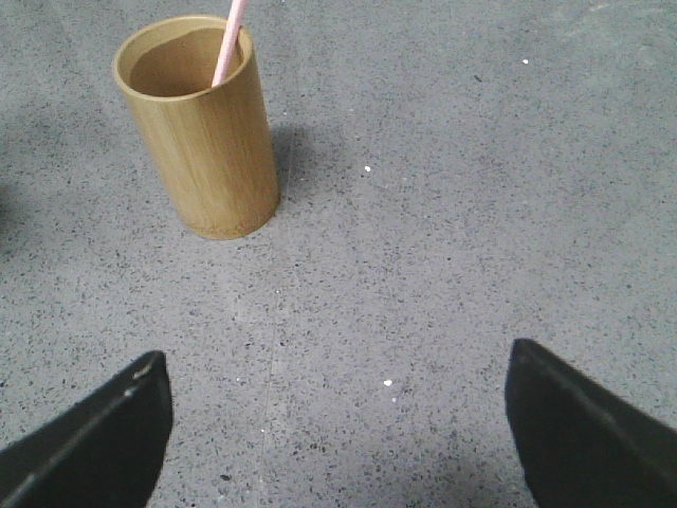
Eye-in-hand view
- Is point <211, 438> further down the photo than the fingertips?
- Yes.
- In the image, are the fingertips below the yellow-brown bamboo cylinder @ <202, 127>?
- Yes.
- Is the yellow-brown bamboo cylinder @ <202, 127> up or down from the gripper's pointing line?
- It's up in the gripper's frame.
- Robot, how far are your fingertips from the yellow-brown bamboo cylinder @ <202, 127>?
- I'd put it at 21.7 centimeters.
